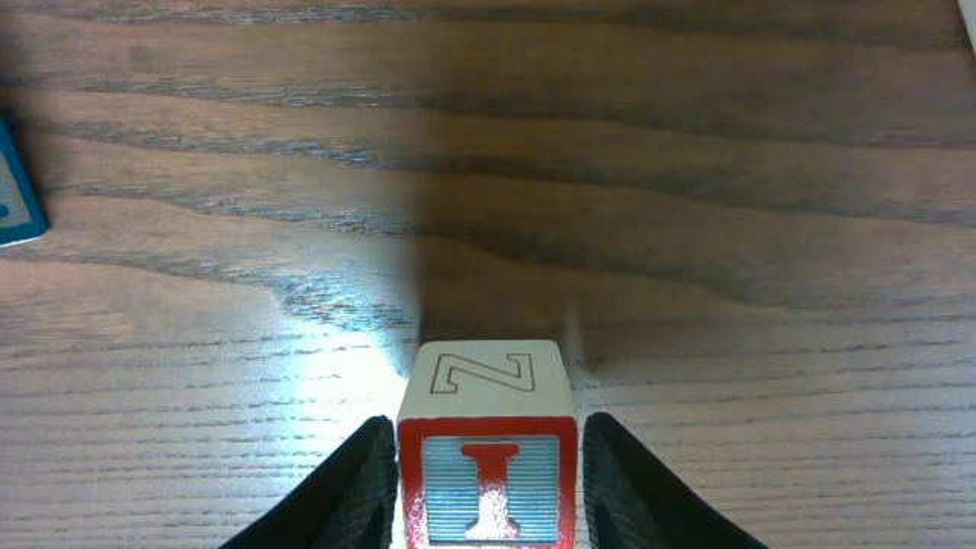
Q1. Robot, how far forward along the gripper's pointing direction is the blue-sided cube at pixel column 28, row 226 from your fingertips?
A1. 2.1 cm

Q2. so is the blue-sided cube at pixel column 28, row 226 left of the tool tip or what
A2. Yes

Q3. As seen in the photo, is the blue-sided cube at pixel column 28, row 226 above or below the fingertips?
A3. Above

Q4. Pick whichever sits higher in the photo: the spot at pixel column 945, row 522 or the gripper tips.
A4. The gripper tips

